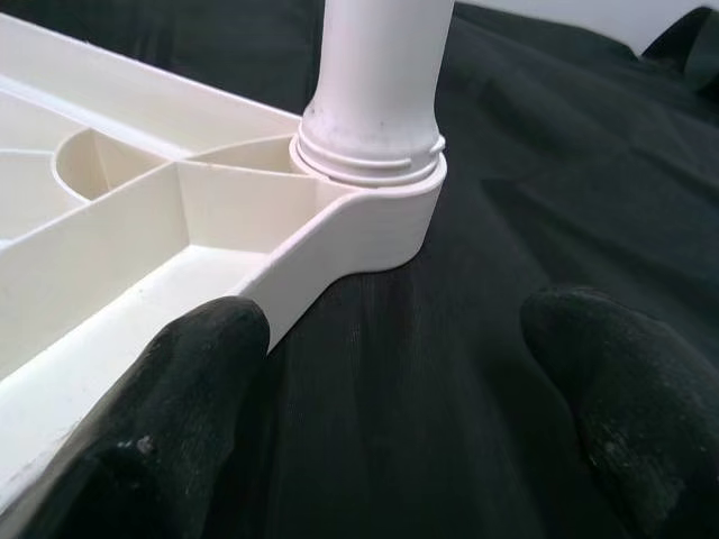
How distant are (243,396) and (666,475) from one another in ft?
0.222

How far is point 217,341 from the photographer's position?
7.3 centimetres

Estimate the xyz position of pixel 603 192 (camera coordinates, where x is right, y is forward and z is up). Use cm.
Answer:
(10.9, 20.1, 3.2)

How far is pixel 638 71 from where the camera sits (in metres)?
0.327

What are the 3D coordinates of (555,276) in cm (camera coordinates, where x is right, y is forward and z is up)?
(6.8, 15.7, -0.4)

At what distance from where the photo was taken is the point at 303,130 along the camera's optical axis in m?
0.135

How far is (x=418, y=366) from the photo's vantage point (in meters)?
0.120

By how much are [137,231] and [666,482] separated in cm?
13.6

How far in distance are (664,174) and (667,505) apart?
0.195m

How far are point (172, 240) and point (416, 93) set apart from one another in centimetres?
8.9

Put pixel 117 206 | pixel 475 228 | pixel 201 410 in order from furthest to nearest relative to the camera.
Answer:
pixel 475 228, pixel 117 206, pixel 201 410

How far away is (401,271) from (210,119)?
0.285 ft

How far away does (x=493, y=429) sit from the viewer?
10.5 cm

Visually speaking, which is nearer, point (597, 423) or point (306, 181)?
point (597, 423)

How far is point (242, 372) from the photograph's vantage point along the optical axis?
80 millimetres

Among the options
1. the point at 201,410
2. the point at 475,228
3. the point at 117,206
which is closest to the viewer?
the point at 201,410

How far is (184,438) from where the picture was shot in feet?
0.205

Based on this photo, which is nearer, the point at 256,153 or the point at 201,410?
the point at 201,410

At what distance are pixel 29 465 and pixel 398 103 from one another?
4.28 inches

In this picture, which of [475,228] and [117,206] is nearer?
[117,206]

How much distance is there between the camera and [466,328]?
13.2 cm

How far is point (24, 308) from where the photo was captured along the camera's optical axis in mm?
110

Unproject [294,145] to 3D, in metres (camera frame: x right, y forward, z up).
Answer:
(-0.020, 0.139, 0.036)
